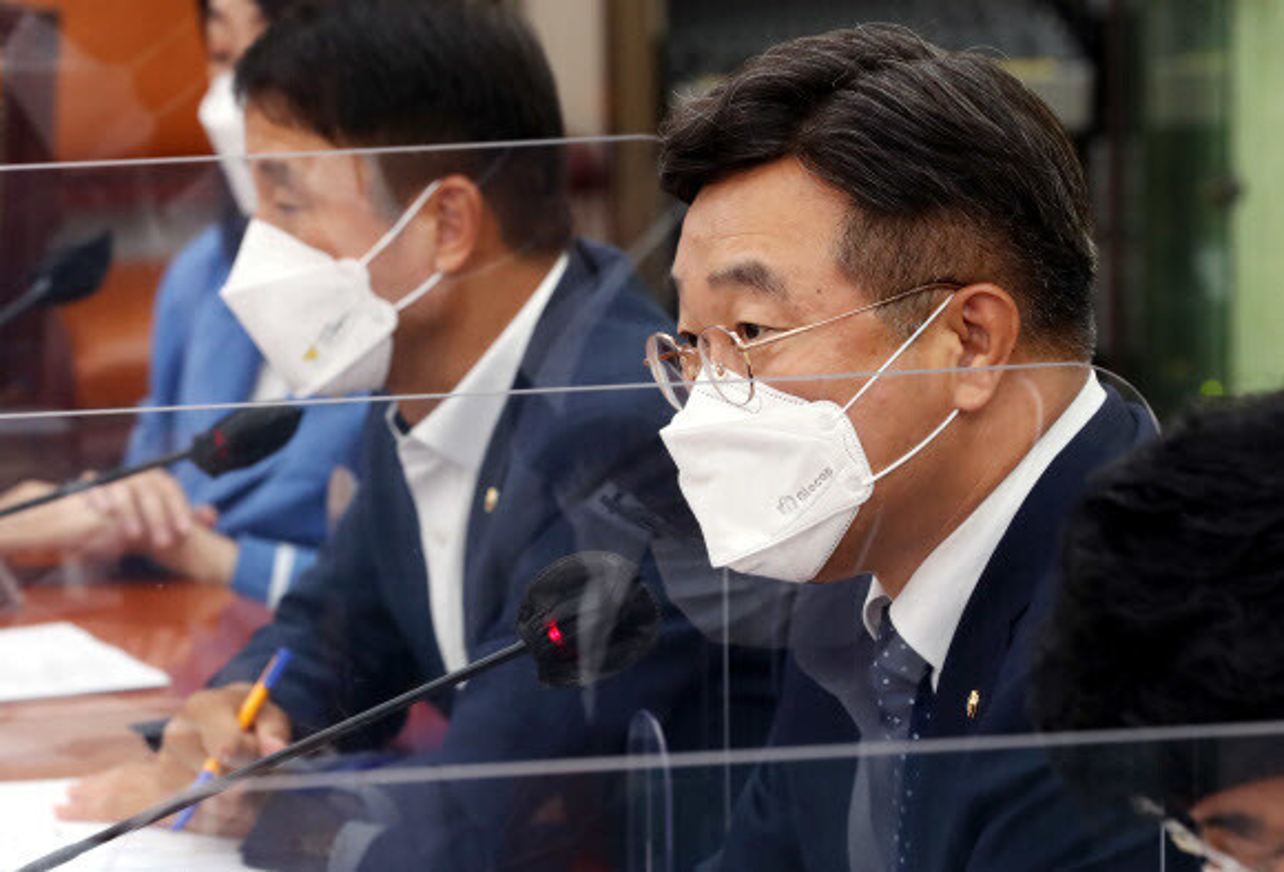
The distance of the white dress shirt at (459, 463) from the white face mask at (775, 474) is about 0.20 m.
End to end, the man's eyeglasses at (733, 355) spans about 0.16 m.
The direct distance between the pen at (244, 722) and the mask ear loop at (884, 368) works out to 0.42 m.
